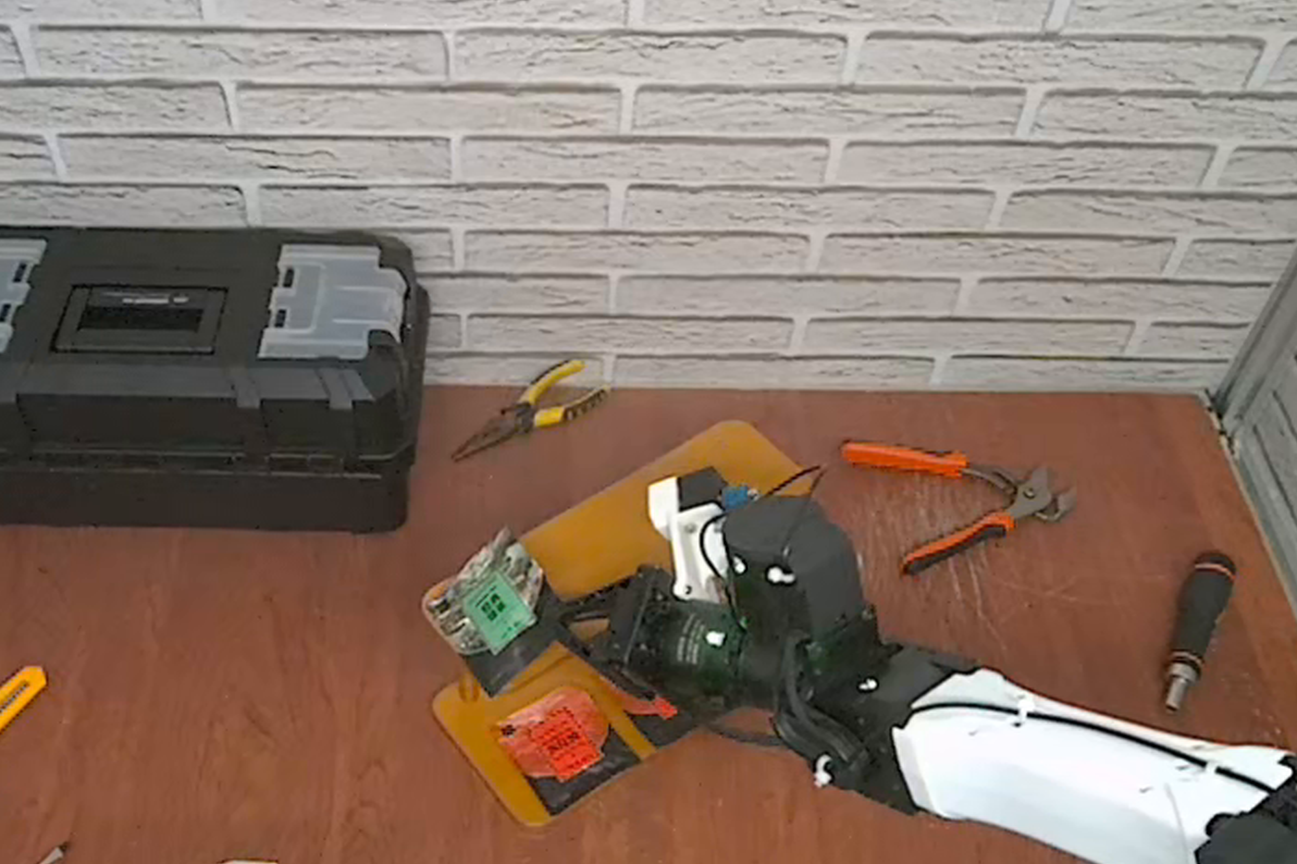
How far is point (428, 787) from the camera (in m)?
0.985
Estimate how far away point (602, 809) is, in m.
0.970
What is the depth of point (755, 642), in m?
0.729
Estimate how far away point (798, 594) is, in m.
0.690
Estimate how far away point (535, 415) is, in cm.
120.3
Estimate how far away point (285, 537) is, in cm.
112.4
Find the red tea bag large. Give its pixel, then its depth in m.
(559, 740), 0.988 m
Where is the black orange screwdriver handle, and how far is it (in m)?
(1209, 580), 1.080 m
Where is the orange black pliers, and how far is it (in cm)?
(1037, 494), 114.5 cm
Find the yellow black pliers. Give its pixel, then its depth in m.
(522, 415), 1.203 m
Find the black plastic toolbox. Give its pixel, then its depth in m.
(97, 385), 0.997 m
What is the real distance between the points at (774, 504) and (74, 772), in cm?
56.7
